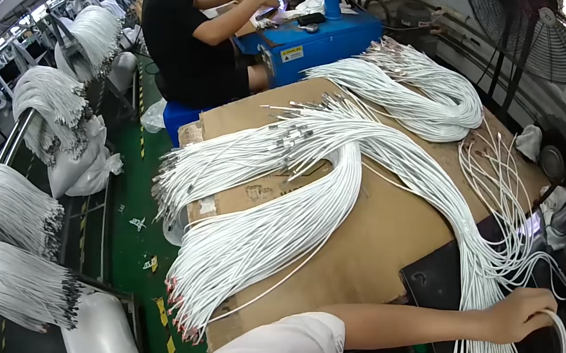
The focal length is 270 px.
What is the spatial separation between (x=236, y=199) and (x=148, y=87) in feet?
10.74

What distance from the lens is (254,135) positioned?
0.59 meters

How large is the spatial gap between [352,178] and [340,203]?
52 mm

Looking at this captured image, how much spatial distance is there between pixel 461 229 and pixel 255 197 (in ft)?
1.31

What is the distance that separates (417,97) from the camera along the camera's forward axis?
56.9cm

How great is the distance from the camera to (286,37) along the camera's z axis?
92.6cm

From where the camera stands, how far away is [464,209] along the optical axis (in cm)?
39.4

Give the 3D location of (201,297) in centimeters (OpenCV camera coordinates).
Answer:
(-13.6, 21.1, 42.6)

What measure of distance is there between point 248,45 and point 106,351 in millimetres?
1506

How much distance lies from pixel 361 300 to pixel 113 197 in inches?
76.44

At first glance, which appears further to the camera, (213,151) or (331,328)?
(213,151)

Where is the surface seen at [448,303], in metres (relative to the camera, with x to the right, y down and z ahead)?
(0.274, 0.194, 0.344)

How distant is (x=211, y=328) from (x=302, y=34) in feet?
3.16

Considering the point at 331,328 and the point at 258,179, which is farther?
the point at 258,179

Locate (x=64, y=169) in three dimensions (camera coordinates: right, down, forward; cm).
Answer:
(-142.8, -5.8, 138.7)

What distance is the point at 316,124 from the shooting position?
1.669 ft

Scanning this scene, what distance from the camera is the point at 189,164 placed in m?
0.59

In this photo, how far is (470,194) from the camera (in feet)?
1.51

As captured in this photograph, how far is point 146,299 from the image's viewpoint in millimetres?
1232

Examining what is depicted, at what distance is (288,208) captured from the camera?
0.46 m
